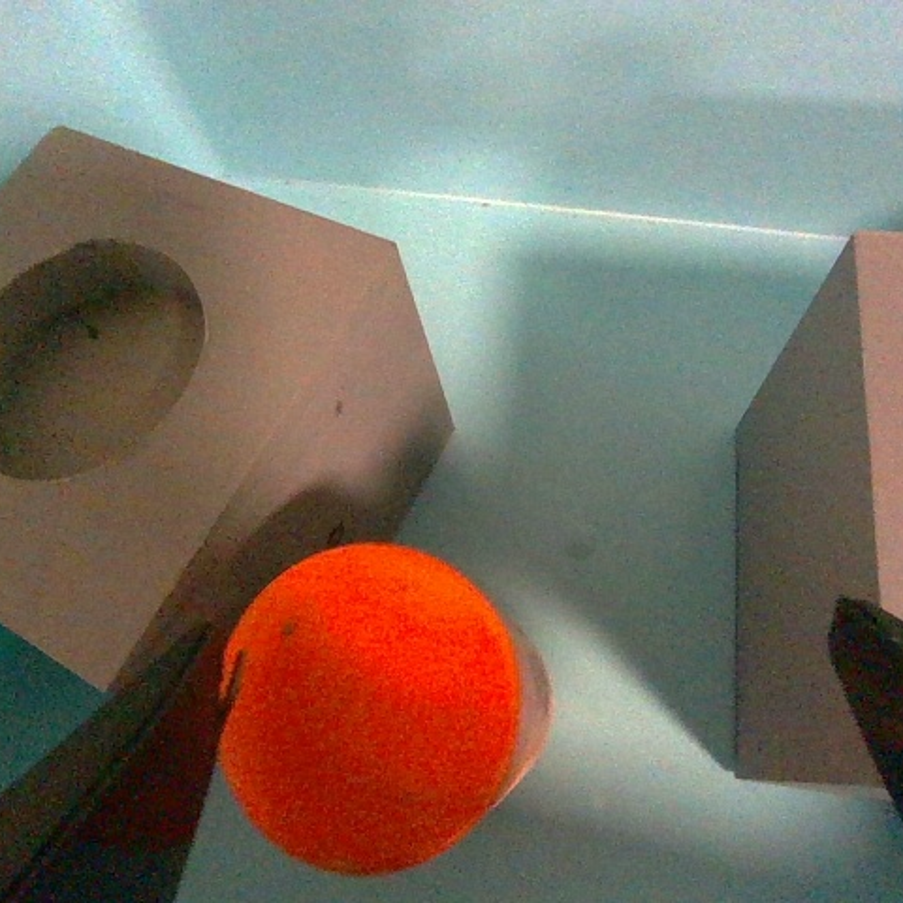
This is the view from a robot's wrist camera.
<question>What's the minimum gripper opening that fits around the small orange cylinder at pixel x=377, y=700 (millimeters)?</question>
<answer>about 47 mm</answer>
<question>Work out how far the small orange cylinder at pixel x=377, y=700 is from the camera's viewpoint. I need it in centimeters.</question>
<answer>about 11.1 cm</answer>
